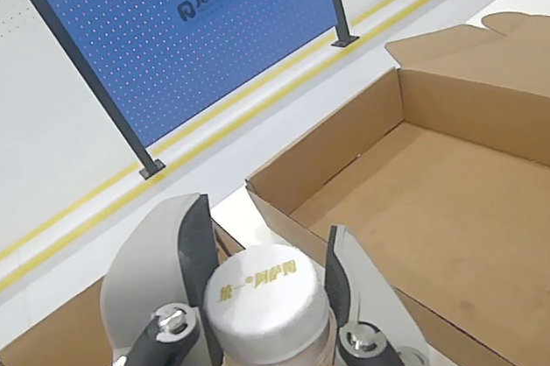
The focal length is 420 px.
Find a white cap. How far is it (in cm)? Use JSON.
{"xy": [264, 299], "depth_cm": 11.4}
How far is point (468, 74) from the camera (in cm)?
39.2
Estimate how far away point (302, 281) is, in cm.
11.6
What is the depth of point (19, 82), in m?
1.89
